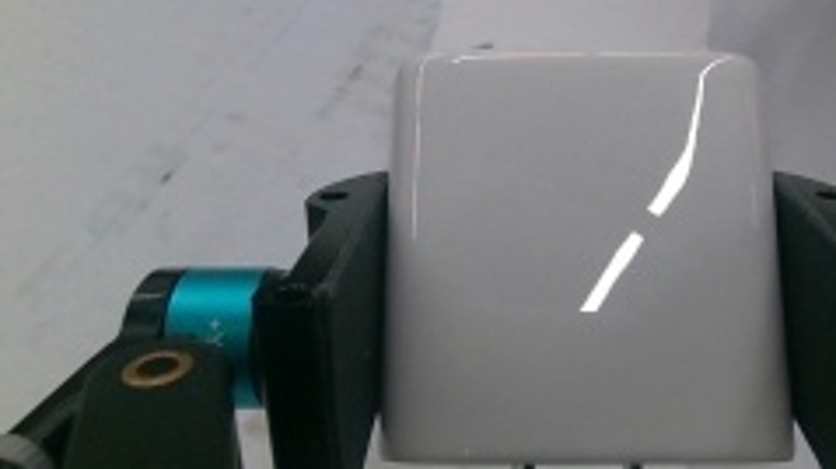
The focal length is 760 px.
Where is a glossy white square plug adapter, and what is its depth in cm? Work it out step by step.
Pixel: (585, 351)
Endpoints: (583, 52), (587, 458)
Size in the image = √((587 − 583)² + (458 − 52)²) = 406 px
True size ≈ 4.5 cm
Depth = focal length × true size ÷ size in the image = 760 × 4.5 ÷ 406 = 8.4 cm
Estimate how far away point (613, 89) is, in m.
0.087
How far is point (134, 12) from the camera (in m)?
0.310
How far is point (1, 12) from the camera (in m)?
0.316
